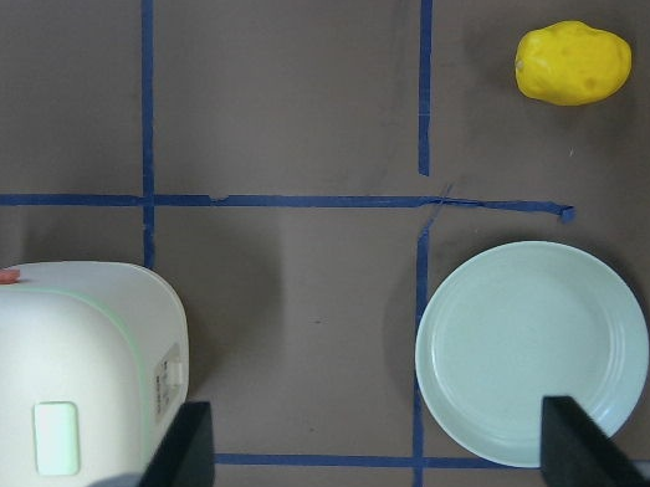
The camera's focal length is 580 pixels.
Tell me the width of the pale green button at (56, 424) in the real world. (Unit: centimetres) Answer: Approximately 2.5 centimetres.
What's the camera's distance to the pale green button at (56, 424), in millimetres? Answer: 337 millimetres, roughly.
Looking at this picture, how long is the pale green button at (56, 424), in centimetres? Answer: I'd put the pale green button at (56, 424) at 4.4 centimetres.
